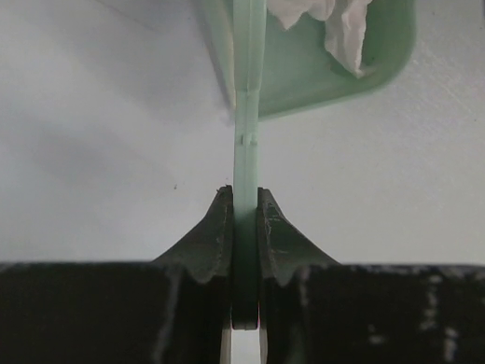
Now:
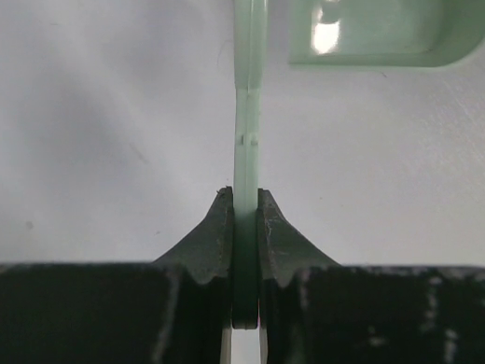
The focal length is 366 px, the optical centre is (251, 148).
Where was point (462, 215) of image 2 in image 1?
[430, 226]
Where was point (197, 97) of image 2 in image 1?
[96, 191]
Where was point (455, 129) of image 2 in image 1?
[401, 140]
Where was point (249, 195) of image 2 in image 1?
moved
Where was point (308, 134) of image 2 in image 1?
hidden
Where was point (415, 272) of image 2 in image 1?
on the gripper
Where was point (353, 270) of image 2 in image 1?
on the gripper
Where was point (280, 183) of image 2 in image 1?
hidden
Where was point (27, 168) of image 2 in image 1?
out of view
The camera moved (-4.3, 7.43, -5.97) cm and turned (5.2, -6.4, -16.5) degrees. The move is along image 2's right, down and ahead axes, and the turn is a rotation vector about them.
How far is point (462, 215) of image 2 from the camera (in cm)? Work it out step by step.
Same point in image 1: (430, 226)
Lens distortion: small
With the camera's turn undone = (430, 226) rotated by (-5.2, 6.4, 16.5) degrees = (452, 326)
Parallax in y = 326 - 215 = 111 px
Pixels from centre = 326 - 148 = 178 px
Depth = (focal length * move down - pixels from centre * move ahead) / parallax = (366 * 7.43 - 178 * (-5.97)) / 111 = (2719.38 - (-1062.66)) / 111 = 3782.04 / 111 = 34.1 cm
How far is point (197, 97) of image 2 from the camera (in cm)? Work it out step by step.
Same point in image 1: (96, 191)
Lens distortion: small
With the camera's turn undone = (96, 191) rotated by (-5.2, 6.4, 16.5) degrees = (130, 183)
Parallax in y = 183 - 97 = 86 px
Pixels from centre = 183 - 148 = 35 px
Depth = (focal length * move down - pixels from centre * move ahead) / parallax = (366 * 7.43 - 35 * (-5.97)) / 86 = (2719.38 - (-208.95)) / 86 = 2928.33 / 86 = 34.1 cm
